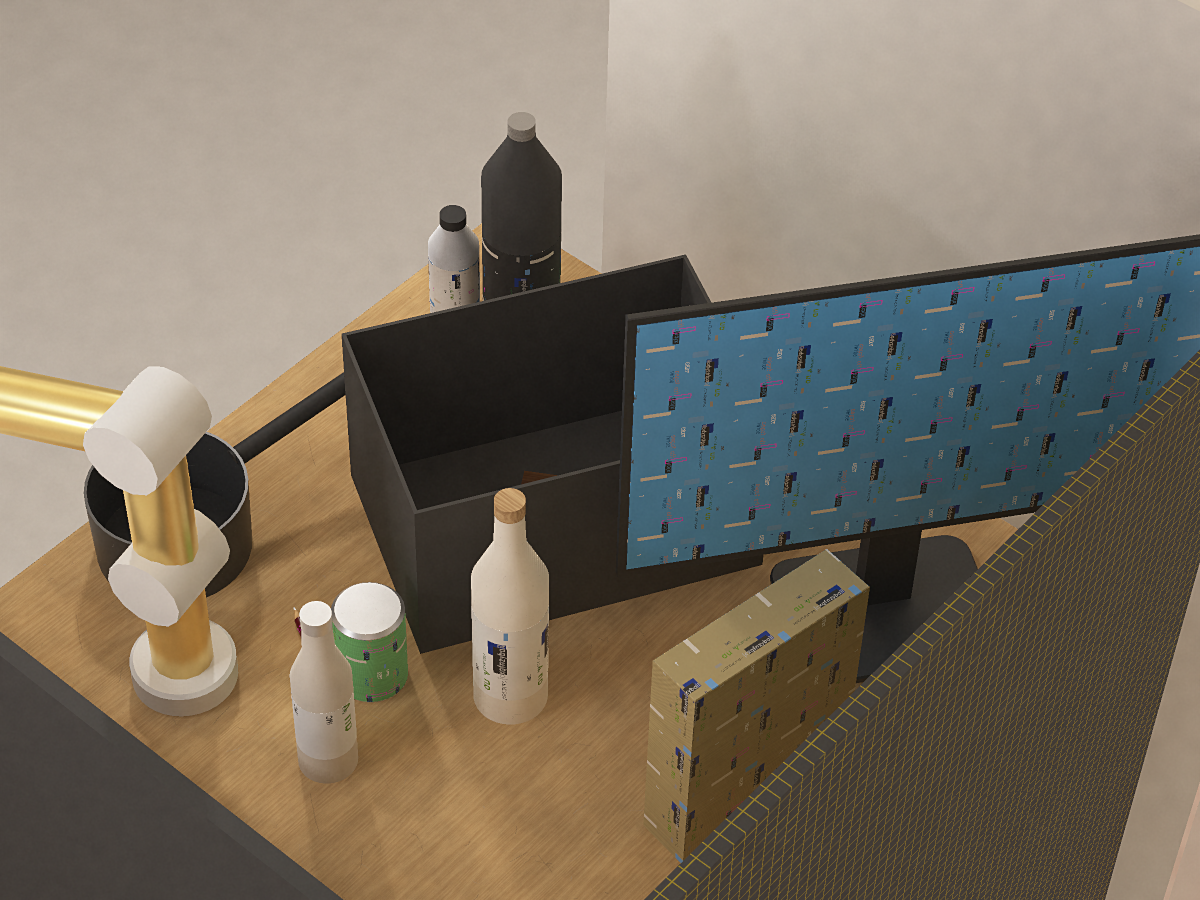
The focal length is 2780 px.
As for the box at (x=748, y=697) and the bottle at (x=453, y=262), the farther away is the bottle.
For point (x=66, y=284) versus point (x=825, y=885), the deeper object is point (x=66, y=284).
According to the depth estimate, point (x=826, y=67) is 10.2 feet from the camera.
